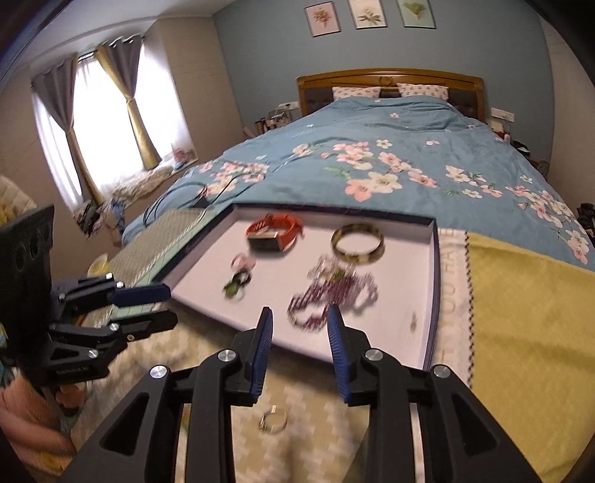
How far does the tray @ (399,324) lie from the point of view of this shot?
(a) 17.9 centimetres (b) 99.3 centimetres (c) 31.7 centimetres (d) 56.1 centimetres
(a) 17.9 centimetres
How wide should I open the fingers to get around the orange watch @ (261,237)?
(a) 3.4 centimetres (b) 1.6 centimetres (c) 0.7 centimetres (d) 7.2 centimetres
(d) 7.2 centimetres
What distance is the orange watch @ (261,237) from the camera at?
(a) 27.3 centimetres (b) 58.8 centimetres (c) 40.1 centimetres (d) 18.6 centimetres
(a) 27.3 centimetres
